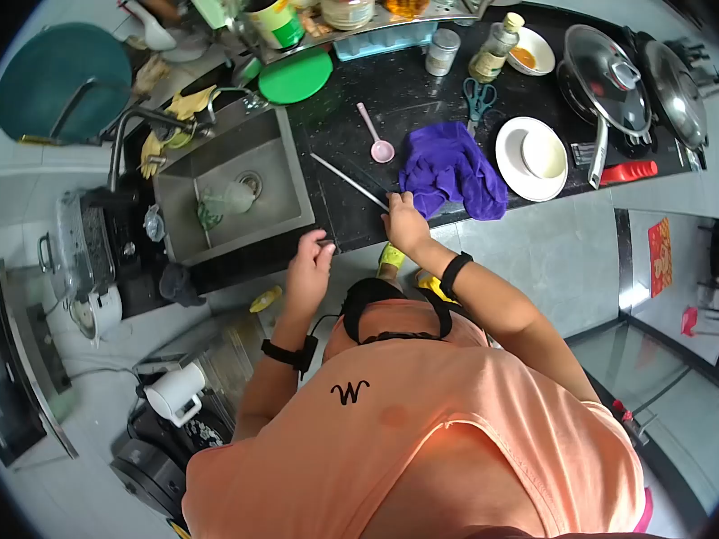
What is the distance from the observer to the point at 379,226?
623 millimetres

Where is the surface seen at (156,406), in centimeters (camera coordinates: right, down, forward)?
(-72.9, 48.9, 69.1)

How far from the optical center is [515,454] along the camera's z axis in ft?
0.476

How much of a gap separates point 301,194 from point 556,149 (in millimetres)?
633

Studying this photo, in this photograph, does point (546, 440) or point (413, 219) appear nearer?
point (546, 440)

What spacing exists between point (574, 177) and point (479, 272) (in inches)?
18.57

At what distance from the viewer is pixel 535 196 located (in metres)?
0.522

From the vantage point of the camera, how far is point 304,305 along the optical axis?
17.35 inches

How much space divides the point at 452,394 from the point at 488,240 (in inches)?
54.60

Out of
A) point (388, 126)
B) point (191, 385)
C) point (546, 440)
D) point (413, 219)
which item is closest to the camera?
point (546, 440)

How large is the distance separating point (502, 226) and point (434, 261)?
46.08 inches

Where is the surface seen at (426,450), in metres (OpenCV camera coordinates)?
(0.047, 0.130, 0.164)

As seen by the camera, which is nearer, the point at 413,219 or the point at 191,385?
the point at 413,219

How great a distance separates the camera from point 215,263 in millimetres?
1029

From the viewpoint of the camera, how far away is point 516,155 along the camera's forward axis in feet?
1.710

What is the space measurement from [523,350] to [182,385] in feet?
3.808

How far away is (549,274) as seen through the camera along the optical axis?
1.368 meters

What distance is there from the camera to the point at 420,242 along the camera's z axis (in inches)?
17.96

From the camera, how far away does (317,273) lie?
1.507 feet

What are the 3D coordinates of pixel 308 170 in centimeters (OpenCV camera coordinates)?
(-12.2, -23.5, 61.6)

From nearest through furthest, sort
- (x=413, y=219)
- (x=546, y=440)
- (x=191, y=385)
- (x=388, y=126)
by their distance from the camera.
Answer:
1. (x=546, y=440)
2. (x=413, y=219)
3. (x=388, y=126)
4. (x=191, y=385)

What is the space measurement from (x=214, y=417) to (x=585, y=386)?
122.3 cm
